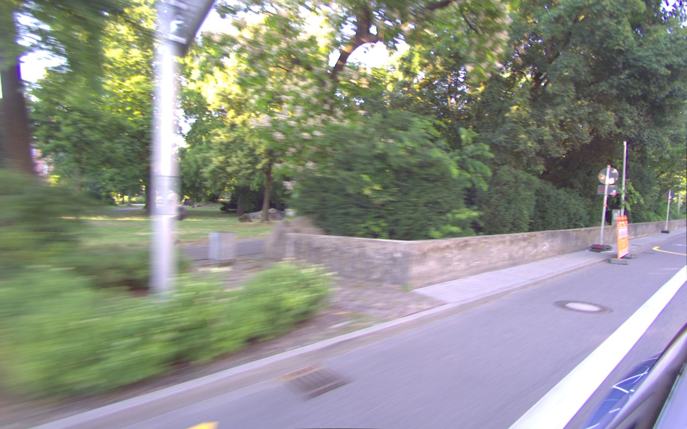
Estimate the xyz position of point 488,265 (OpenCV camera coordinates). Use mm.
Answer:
(3316, 1172, 7853)

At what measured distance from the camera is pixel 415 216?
7709mm

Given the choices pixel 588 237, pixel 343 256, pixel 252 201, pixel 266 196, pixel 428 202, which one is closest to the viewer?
pixel 343 256

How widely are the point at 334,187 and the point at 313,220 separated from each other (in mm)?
872

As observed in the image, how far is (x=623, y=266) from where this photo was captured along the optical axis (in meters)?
9.41

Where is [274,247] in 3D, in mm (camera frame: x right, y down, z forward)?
(-1444, 809, 8035)

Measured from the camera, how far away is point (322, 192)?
26.1ft

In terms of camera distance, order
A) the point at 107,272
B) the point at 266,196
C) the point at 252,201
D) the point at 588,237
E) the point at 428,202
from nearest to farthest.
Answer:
the point at 107,272, the point at 428,202, the point at 588,237, the point at 266,196, the point at 252,201

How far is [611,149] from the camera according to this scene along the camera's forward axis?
18.2m

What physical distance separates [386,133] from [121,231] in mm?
13916

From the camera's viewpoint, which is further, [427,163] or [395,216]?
[427,163]

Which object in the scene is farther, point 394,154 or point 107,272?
point 394,154

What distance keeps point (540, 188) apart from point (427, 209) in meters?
9.24

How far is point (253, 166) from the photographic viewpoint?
19.7 metres

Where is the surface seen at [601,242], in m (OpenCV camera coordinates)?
(9.40, 1.10, 12.71)

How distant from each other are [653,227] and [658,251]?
10.7 meters

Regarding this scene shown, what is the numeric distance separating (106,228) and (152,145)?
18.8 meters

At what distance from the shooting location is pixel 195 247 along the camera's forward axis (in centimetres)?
1031

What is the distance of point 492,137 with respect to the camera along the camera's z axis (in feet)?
41.9

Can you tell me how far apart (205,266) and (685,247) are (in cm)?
1949

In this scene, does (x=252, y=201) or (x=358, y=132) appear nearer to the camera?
(x=358, y=132)

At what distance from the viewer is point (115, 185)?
2895cm

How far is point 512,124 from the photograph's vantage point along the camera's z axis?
1182 cm
